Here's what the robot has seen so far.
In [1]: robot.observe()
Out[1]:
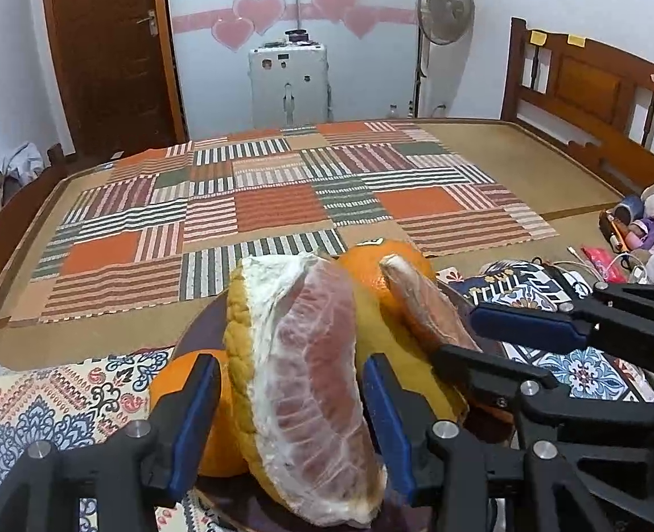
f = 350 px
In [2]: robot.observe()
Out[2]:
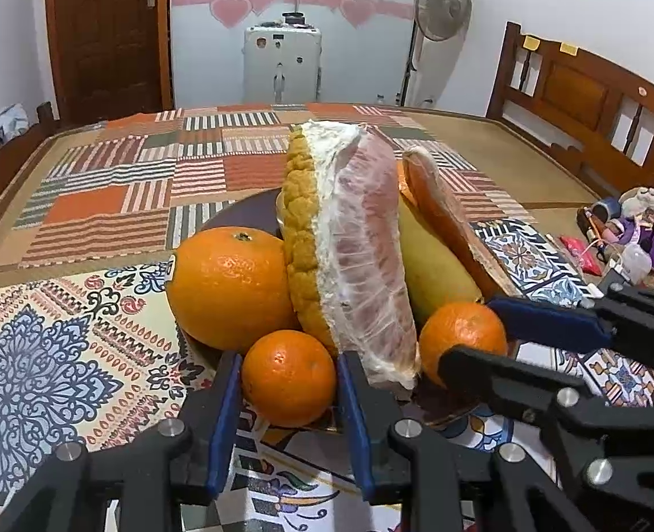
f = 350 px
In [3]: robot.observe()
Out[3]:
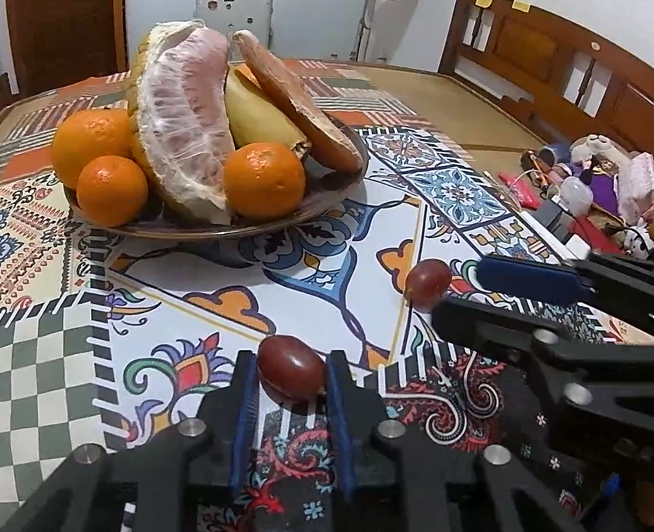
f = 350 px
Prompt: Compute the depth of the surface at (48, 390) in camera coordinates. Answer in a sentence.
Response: In this image, the depth of the surface at (48, 390) is roughly 101 mm.

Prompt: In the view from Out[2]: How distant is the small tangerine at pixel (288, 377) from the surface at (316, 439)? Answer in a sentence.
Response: The straight-line distance between the surface at (316, 439) and the small tangerine at pixel (288, 377) is 53 mm.

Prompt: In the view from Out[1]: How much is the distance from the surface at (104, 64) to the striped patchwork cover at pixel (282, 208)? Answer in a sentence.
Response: As the crow flies, the surface at (104, 64) to the striped patchwork cover at pixel (282, 208) is 2196 mm.

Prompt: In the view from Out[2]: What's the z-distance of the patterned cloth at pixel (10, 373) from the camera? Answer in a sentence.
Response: From the lens, the patterned cloth at pixel (10, 373) is about 131 mm away.

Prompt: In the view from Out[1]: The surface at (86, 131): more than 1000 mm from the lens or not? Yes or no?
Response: yes

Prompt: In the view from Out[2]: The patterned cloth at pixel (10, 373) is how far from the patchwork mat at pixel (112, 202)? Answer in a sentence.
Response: Taking depth into account, the patchwork mat at pixel (112, 202) and the patterned cloth at pixel (10, 373) are 550 mm apart.

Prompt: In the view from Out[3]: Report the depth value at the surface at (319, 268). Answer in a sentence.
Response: The surface at (319, 268) has a depth from the camera of 172 mm.

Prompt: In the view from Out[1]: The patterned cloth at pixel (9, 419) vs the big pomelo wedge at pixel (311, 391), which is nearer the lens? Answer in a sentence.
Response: Looking at the patterned cloth at pixel (9, 419) and the big pomelo wedge at pixel (311, 391), what sits nearer the lens is the big pomelo wedge.

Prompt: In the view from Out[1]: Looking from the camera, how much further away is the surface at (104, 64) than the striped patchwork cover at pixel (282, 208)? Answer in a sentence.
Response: The distance from the camera to the surface at (104, 64) exceeds that to the striped patchwork cover at pixel (282, 208) by 1048 mm.

